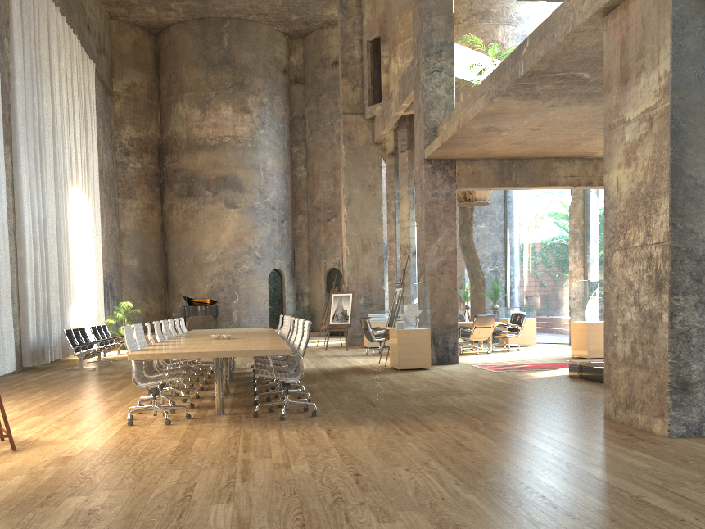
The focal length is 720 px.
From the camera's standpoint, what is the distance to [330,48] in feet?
91.8

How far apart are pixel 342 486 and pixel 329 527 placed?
0.88m

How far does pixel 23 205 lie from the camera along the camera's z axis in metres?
14.6

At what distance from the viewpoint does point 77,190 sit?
19343 millimetres

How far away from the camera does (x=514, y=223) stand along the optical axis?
108 feet

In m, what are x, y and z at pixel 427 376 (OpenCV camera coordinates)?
(1.20, 1.80, 11.54)

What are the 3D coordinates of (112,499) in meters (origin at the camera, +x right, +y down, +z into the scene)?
(-1.50, 1.46, 4.31)

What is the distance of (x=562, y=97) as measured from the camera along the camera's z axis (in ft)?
32.8

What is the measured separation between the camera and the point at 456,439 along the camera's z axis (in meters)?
6.11

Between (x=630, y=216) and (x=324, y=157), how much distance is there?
21884 millimetres

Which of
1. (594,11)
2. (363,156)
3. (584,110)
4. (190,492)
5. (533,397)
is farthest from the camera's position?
(363,156)

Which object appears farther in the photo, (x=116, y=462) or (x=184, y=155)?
(x=184, y=155)

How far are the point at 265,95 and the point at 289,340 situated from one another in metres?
18.9

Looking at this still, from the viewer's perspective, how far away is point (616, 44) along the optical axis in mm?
7029

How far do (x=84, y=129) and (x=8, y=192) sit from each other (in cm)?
689

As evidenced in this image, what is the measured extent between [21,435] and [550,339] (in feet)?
93.7

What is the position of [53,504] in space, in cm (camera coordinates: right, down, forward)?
(-184, 147, 424)

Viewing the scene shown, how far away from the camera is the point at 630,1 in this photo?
6816 millimetres

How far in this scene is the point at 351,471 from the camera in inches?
196

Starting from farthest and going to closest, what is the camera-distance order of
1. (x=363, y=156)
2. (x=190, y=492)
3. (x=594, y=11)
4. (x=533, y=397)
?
(x=363, y=156), (x=533, y=397), (x=594, y=11), (x=190, y=492)

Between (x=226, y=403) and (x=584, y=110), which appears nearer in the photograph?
(x=226, y=403)

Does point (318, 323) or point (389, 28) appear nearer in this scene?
point (389, 28)

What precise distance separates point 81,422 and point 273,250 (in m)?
19.9
